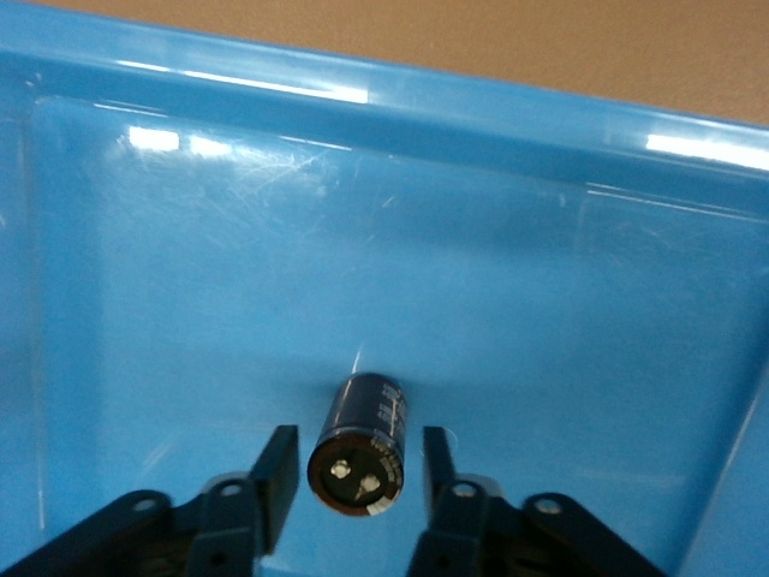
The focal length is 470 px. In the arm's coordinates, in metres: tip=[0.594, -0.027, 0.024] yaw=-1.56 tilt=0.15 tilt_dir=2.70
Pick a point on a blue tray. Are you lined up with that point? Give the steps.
Blue tray: pixel (506, 132)
Where the gripper would land: (359, 469)
Gap right in the picture ≈ 0.047 m
Gap up in the picture ≈ 0.111 m
Picture right, in the arm's axes = (cos(yaw), sin(yaw)) = (cos(-1.56), sin(-1.56)) = (0.011, -1.000)
Picture up, in the arm's axes = (-sin(yaw), cos(yaw)) = (1.000, 0.011)
Move = gap right * picture right + gap up * picture up = 0.047 * (0.011, -1.000) + 0.111 * (1.000, 0.011) = (0.112, -0.046) m
Target = tip + move = (0.594, -0.027) + (0.112, -0.046) = (0.706, -0.073) m
Length of the move = sqrt(0.112^2 + (-0.046)^2) = 0.121 m
Lined up (within 0.02 m)? 0.121 >= 0.02, so no
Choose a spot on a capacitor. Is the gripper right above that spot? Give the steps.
Capacitor: pixel (359, 447)
Where the gripper would land: (359, 469)
Gap right in the picture ≈ 0.003 m
Gap up in the picture ≈ 0.022 m
Picture right, in the arm's axes = (cos(yaw), sin(yaw)) = (cos(-1.56), sin(-1.56)) = (0.011, -1.000)
Picture up, in the arm's axes = (-sin(yaw), cos(yaw)) = (1.000, 0.011)
Move = gap right * picture right + gap up * picture up = 0.003 * (0.011, -1.000) + 0.022 * (1.000, 0.011) = (0.022, -0.003) m
Target = tip + move = (0.594, -0.027) + (0.022, -0.003) = (0.616, -0.030) m
Length of the move = sqrt(0.022^2 + (-0.003)^2) = 0.022 m
Lined up (within 0.02 m)? 0.022 >= 0.02, so no
